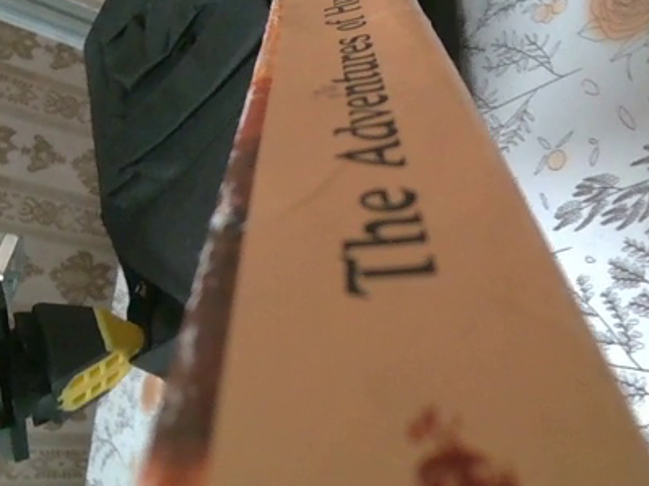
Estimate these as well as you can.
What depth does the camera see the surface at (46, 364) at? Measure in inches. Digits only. 15.3
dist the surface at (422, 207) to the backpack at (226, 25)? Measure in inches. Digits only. 14.7
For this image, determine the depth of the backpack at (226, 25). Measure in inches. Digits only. 15.8
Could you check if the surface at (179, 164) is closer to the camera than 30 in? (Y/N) Y
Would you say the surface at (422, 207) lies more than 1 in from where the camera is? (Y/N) Y
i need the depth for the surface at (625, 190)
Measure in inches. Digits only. 9.4
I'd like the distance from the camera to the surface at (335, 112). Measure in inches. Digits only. 3.1
